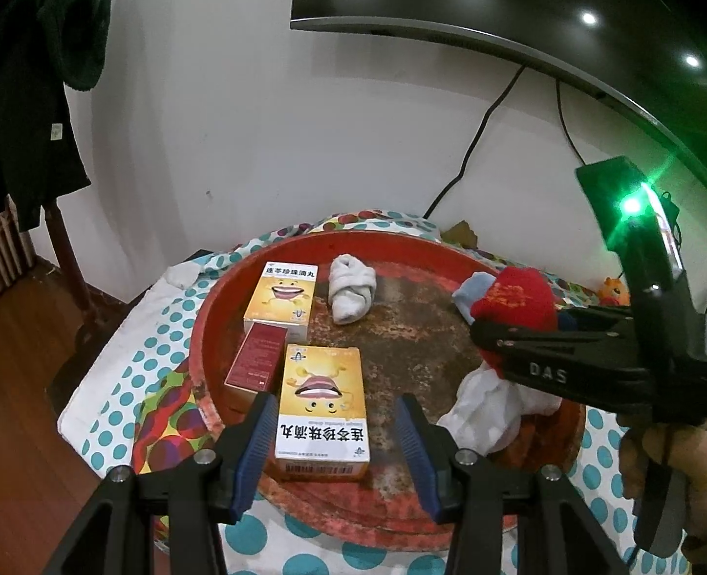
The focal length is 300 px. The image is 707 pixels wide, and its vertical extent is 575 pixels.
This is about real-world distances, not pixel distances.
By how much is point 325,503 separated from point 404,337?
0.16m

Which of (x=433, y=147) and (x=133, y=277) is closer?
(x=433, y=147)

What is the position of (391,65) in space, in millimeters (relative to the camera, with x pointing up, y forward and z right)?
(329, 352, 61)

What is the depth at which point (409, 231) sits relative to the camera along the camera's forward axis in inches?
15.60

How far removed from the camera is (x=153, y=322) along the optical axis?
427 millimetres

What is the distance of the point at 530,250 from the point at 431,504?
471 millimetres

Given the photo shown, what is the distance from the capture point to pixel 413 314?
29.2 centimetres

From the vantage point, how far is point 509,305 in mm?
176

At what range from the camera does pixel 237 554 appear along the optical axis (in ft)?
0.33

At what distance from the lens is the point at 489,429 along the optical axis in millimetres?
149

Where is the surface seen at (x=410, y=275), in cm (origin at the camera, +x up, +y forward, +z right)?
(1.5, 35.1, 6.7)

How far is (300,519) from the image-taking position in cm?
9.9

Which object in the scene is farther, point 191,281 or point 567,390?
point 191,281

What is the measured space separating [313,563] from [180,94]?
736mm

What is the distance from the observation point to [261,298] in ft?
0.77

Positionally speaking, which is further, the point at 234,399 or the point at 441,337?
the point at 441,337

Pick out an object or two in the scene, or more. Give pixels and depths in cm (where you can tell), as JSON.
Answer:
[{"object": "yellow box", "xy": [322, 412], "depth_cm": 15.6}, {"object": "rolled white sock", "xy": [352, 295], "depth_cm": 25.9}, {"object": "dark red box", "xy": [256, 357], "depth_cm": 18.4}, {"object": "round red tray", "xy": [377, 523]}, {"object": "blue cloth", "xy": [471, 291], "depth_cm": 28.2}, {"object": "red sock", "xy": [518, 297], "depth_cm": 17.7}]

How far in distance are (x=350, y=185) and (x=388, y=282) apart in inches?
8.79
